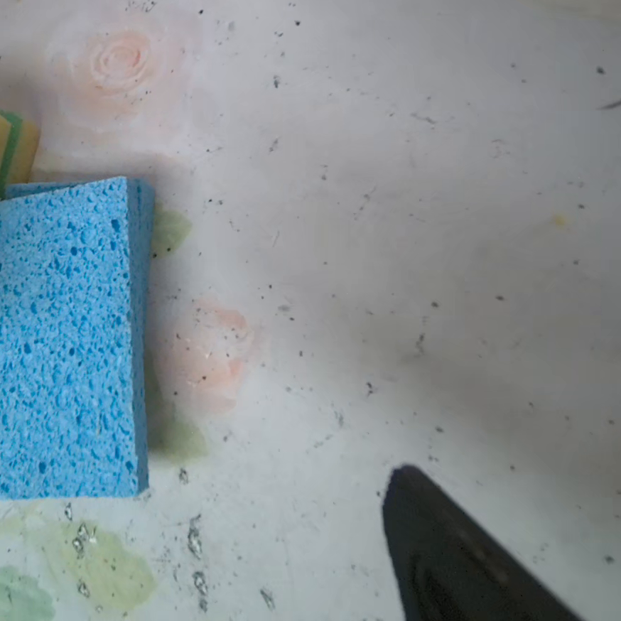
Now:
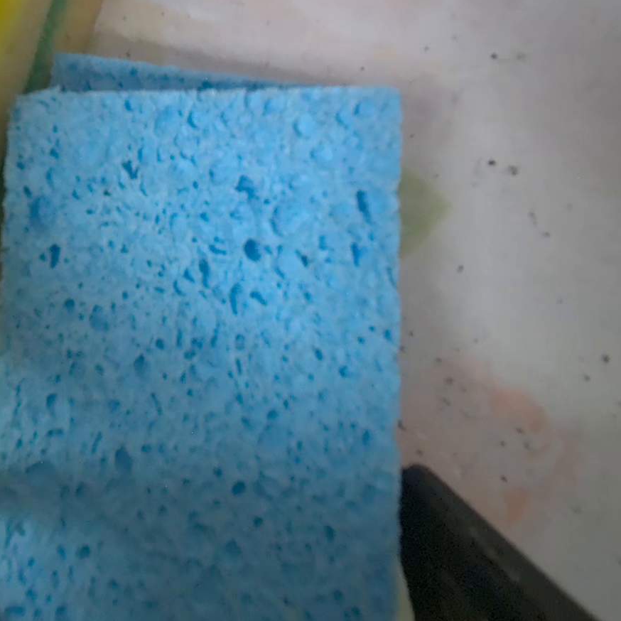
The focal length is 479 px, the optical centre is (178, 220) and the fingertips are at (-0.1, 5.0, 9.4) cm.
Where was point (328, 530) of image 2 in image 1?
[105, 363]
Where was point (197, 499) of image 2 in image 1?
[56, 359]
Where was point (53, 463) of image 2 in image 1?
[0, 354]
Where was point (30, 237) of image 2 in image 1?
out of view
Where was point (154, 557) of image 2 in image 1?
[40, 388]
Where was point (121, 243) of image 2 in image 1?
[24, 257]
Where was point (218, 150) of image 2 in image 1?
[60, 213]
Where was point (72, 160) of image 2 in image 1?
[6, 227]
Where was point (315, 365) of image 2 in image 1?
[98, 293]
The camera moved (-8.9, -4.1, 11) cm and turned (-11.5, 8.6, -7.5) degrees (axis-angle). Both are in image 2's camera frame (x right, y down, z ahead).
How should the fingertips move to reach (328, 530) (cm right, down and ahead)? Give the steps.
Match in image 1: (105, 363)
Lens distortion: small
Corrected for the turn = (105, 363) rotated by (11.5, -8.6, 7.5) degrees = (21, 251)
Disparity in x = 21 - 328 = -307 px
Pixels from centre = 21 - 178 = -157 px
Depth = (focal length · move right - pixels from centre · move ahead) / disparity = (479 · (-8.9) - (-157) · 11) / (-307) = (-4263.1 - (-1727)) / (-307) = -2536.1 / (-307) = 8.3 cm
Right of the camera ≈ 2.6 cm
Down from the camera ≈ 5.0 cm
From the fingertips = (right, down, depth) - fingertips = (2.6, 5.0, 8.3) - (-0.1, 5.0, 9.4) = (2.7, 0.0, -1.1) cm
Between the fingers? maybe
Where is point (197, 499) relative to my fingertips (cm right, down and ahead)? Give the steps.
Match in image 1: (56, 359)
Lens distortion: small
Corrected for the turn = (56, 359) rotated by (11.5, -8.6, 7.5) degrees = (-30, 242)
Disparity in y = 242 - 499 = -257 px
Pixels from centre = 242 - 220 = 22 px
Depth = (focal length · move down - pixels from centre · move ahead) / disparity = (479 · (-4.1) - 22 · 11) / (-257) = (-1963.9 - 242) / (-257) = -2205.9 / (-257) = 8.6 cm
Right of the camera ≈ 0.3 cm
Down from the camera ≈ 4.6 cm
From the fingertips = (right, down, depth) - fingertips = (0.3, 4.6, 8.6) - (-0.1, 5.0, 9.4) = (0.4, -0.4, -0.8) cm
Between the fingers? yes
